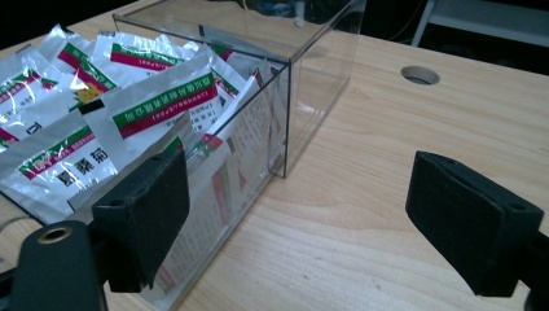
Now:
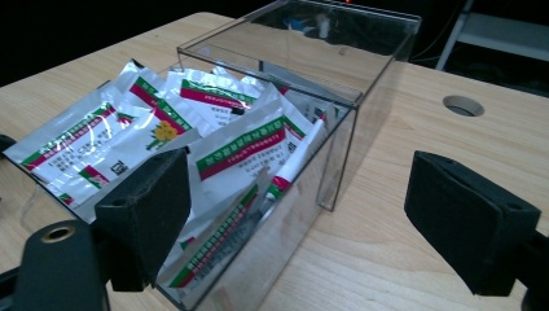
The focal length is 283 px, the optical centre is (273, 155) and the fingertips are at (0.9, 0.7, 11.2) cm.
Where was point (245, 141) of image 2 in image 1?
[170, 98]
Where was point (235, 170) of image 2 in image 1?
[162, 128]
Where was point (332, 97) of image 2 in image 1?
[266, 55]
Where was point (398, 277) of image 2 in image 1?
[345, 236]
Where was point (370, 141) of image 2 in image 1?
[326, 111]
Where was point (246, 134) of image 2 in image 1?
[171, 90]
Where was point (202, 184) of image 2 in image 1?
[125, 142]
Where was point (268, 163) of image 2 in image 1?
[199, 122]
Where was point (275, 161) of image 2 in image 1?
[206, 119]
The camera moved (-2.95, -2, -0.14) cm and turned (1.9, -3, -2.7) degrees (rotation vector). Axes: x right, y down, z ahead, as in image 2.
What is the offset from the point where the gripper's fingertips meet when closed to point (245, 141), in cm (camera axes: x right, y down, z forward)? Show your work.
In image 1: (170, 98)
Lens distortion: small
Corrected for the turn = (170, 98) rotated by (-1.9, 3, 2.7) degrees = (190, 104)
Shift in x = 190 - 245 = -55 px
Pixels from centre = 190 - 273 = -83 px
Depth = (focal length * move right - pixels from centre * move ahead) / shift = (283 * (-2.95) - (-83) * (-0.14)) / (-55) = (-834.85 - 11.62) / (-55) = -846.47 / (-55) = 15.4 cm
Right of the camera = (x - centre x) * depth / focal length = (245 - 273) * 15.4 / 283 = -1.5 cm
Down from the camera = (y - centre y) * depth / focal length = (141 - 155) * 15.4 / 283 = -0.8 cm
Offset = (right, down, depth) - fingertips = (-1.5, -0.8, 15.4) - (0.9, 0.7, 11.2) = (-2.4, -1.5, 4.2) cm
Between the fingers? no
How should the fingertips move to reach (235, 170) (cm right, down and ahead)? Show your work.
In image 1: (162, 128)
Lens distortion: small
Corrected for the turn = (162, 128) rotated by (-1.9, 3, 2.7) degrees = (180, 133)
Shift in x = 180 - 235 = -55 px
Pixels from centre = 180 - 273 = -93 px
Depth = (focal length * move right - pixels from centre * move ahead) / shift = (283 * (-2.95) - (-93) * (-0.14)) / (-55) = (-834.85 - 13.02) / (-55) = -847.87 / (-55) = 15.4 cm
Right of the camera = (x - centre x) * depth / focal length = (235 - 273) * 15.4 / 283 = -2.1 cm
Down from the camera = (y - centre y) * depth / focal length = (170 - 155) * 15.4 / 283 = 0.8 cm
Offset = (right, down, depth) - fingertips = (-2.1, 0.8, 15.4) - (0.9, 0.7, 11.2) = (-3.0, 0.1, 4.2) cm
Between the fingers? no
